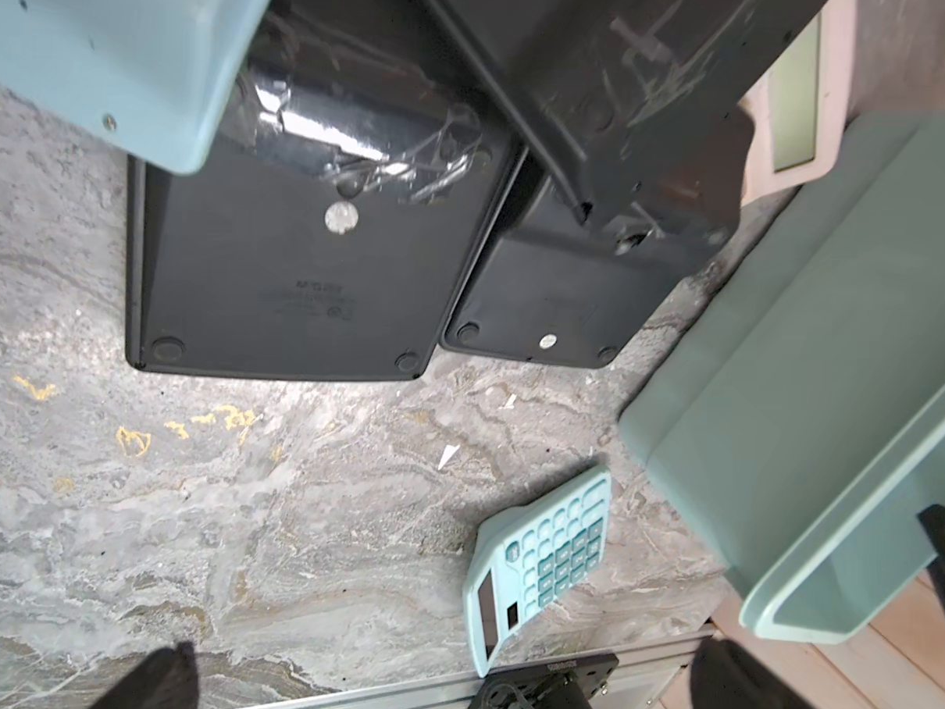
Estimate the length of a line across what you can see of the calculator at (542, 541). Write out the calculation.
Real size ~ 14.0 cm
Endpoints: (465, 616), (610, 476)
Apparent size = sqrt((610 - 465)**2 + (616 - 476)**2) = 202 px
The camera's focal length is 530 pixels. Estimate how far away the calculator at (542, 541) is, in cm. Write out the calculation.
Distance from the camera = focal length * real size / apparent size = 530 * 14.0 / 202 = 36.7 cm
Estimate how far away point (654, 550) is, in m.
0.51
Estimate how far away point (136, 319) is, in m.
0.19
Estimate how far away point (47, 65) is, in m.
0.13
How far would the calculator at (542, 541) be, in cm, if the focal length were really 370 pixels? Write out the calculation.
Distance from the camera = focal length * real size / apparent size = 370 * 14.0 / 202 = 25.6 cm
